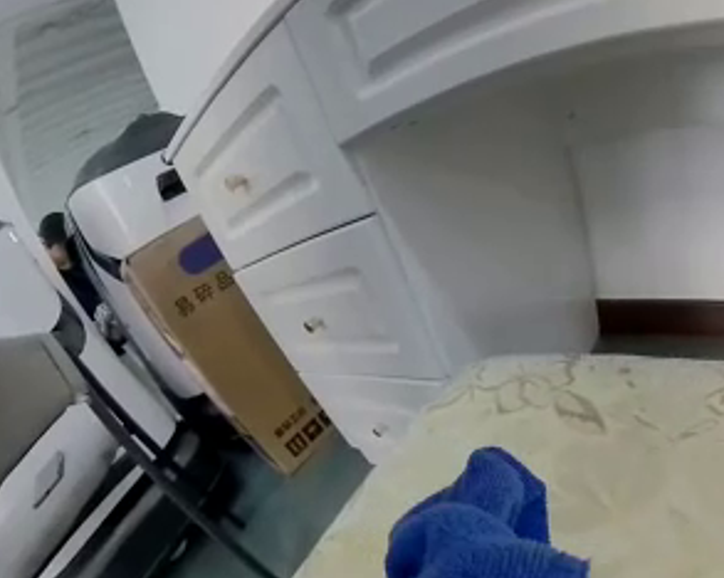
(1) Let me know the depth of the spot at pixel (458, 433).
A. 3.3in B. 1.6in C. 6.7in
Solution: C. 6.7in
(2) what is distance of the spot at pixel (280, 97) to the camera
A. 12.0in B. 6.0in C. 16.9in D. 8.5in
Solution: C. 16.9in
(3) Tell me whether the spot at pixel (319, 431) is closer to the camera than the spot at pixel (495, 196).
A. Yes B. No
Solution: B. No
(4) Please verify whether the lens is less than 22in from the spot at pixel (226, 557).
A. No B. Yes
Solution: A. No
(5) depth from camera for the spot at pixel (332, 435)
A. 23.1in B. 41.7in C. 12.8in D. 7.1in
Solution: B. 41.7in
